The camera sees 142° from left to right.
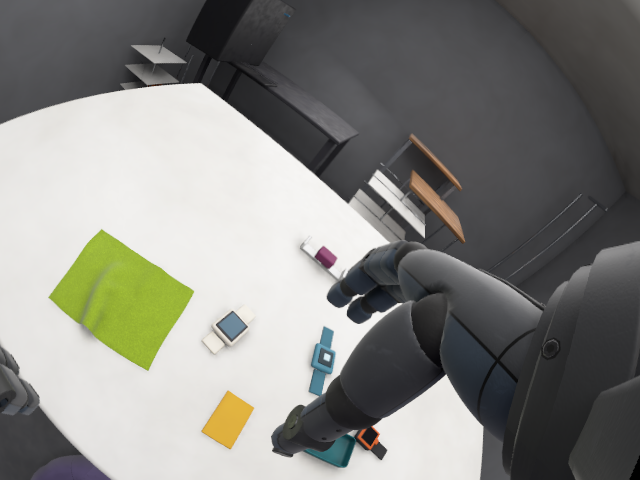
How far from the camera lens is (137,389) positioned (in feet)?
0.840

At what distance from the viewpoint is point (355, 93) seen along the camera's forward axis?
7.054ft

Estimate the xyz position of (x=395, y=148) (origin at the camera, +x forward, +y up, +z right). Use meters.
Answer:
(2.280, 0.868, 0.716)

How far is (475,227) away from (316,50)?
7.808 ft

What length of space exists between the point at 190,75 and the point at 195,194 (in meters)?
2.625

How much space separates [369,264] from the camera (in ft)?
0.459

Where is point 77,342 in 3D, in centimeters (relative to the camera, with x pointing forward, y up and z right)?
(23.2, -14.6, -34.6)

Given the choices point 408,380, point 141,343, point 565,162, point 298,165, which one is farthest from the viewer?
point 565,162

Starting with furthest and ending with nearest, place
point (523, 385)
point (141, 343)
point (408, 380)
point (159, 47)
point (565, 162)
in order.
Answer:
point (565, 162), point (159, 47), point (141, 343), point (408, 380), point (523, 385)

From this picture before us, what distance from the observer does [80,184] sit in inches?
14.03

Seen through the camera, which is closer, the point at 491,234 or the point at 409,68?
the point at 409,68

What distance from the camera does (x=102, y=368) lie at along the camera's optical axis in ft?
0.783

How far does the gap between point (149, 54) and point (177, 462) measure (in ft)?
7.495

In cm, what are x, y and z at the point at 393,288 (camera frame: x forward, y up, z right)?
(14.1, -2.7, 4.2)

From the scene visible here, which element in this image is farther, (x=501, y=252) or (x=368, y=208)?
(x=501, y=252)

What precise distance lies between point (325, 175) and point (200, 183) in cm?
219.7

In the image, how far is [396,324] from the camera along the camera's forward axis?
69mm

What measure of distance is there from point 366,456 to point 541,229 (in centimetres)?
260.9

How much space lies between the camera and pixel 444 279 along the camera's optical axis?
7.2 centimetres

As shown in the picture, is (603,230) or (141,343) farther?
(603,230)

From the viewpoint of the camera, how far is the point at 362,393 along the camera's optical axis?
6.8 cm

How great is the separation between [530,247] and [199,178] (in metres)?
3.034

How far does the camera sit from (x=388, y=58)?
187.8 centimetres
